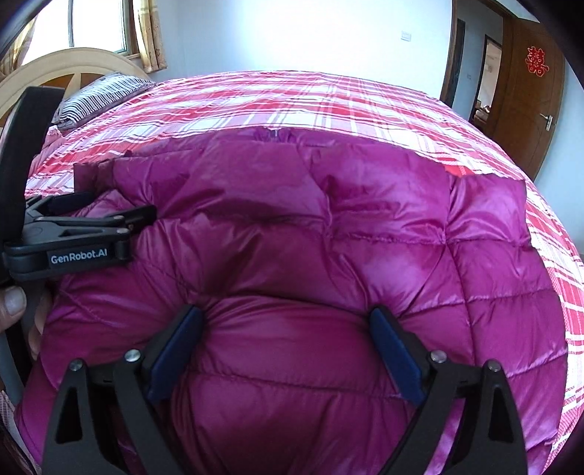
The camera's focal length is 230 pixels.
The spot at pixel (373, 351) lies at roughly 8.7 cm from the camera.
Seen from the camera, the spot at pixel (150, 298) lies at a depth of 9.9 cm.
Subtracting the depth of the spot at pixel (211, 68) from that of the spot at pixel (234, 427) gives -157.9 cm.
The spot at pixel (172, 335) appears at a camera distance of 7.4 cm.
